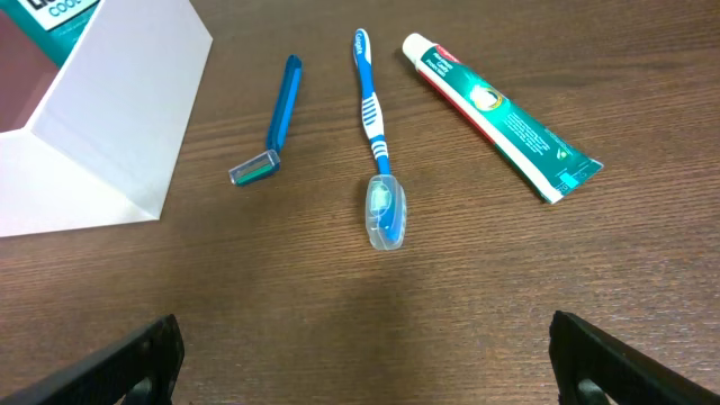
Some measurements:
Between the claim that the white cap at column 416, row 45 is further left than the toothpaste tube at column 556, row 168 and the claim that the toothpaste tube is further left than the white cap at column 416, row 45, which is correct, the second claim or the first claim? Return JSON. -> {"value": "the first claim"}
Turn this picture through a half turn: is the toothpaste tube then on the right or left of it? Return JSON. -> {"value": "left"}
